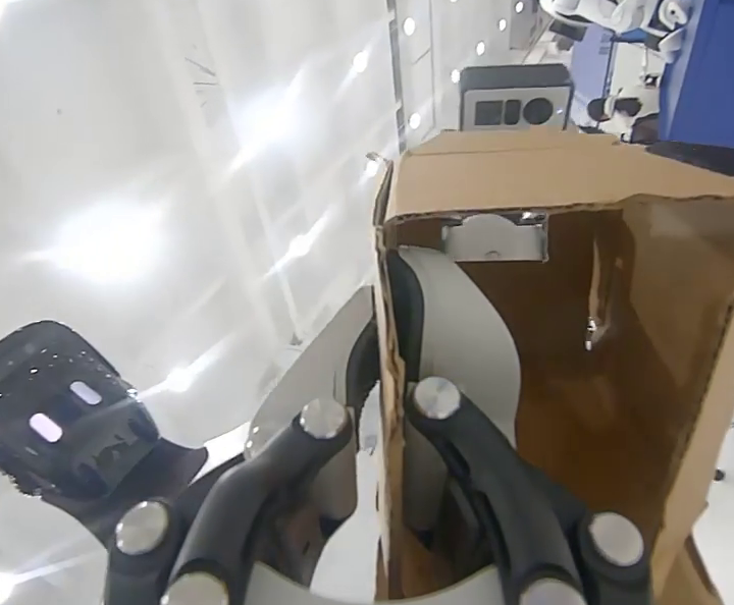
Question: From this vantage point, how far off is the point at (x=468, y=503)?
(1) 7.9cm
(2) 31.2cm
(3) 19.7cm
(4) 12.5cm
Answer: 1

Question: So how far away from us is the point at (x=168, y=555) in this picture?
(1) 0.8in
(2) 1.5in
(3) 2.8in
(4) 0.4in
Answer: 3

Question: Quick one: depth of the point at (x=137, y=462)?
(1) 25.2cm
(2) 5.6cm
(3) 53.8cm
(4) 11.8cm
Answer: 3

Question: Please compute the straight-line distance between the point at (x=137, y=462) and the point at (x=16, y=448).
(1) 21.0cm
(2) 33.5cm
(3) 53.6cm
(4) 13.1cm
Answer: 4

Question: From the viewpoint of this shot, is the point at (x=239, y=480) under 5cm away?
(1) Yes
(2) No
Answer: 2

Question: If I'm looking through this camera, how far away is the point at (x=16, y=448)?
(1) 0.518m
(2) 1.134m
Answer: 1

